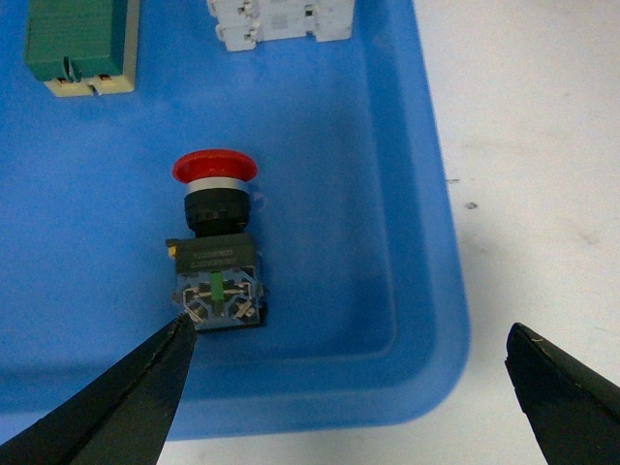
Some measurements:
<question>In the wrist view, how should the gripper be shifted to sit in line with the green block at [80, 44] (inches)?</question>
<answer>4.7 inches left and 2.3 inches up</answer>
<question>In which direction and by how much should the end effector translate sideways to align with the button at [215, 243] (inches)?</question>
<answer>1.8 inches left</answer>
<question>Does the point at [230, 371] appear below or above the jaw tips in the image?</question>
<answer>below</answer>
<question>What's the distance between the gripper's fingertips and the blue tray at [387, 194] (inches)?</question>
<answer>4.0 inches</answer>
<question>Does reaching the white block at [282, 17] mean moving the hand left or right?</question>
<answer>left</answer>
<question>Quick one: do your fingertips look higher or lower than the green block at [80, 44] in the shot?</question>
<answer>lower</answer>
